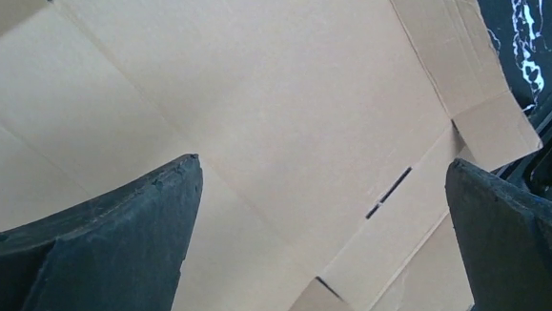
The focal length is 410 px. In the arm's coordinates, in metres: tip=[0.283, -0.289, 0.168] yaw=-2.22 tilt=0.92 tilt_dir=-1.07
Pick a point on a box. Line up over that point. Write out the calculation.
Box: pixel (261, 39)
Where the gripper would land: (219, 128)
Gap right in the picture: about 0.029 m
Gap up in the picture: about 0.061 m
Picture right, in the arm's axes = (cos(yaw), sin(yaw)) = (cos(-2.22), sin(-2.22)) = (-0.605, -0.797)
Picture up, in the arm's axes = (-sin(yaw), cos(yaw)) = (0.797, -0.605)
Move = gap right * picture right + gap up * picture up = 0.029 * (-0.605, -0.797) + 0.061 * (0.797, -0.605) = (0.031, -0.060) m
Target = tip + move = (0.283, -0.289) + (0.031, -0.060) = (0.314, -0.349) m
Distance to move = sqrt(0.031^2 + (-0.060)^2) = 0.068 m
Lined up already (within 0.02 m)? 0.068 >= 0.02, so no
